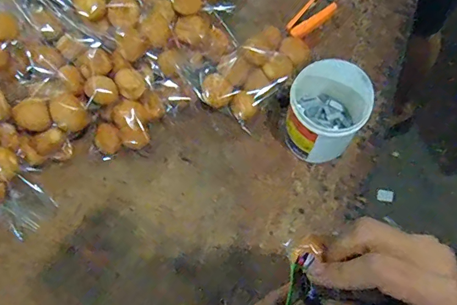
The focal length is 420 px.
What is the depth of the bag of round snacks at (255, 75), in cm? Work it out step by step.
Endpoints: (214, 109), (289, 35)
Actual span ≈ 17.6 cm
Span in pixels = sqrt((289 - 214)^2 + (109 - 35)^2) = 105 px
Distance from the camera = focal length * actual span / span in pixels = 420 * 17.6 / 105 = 70.4 cm
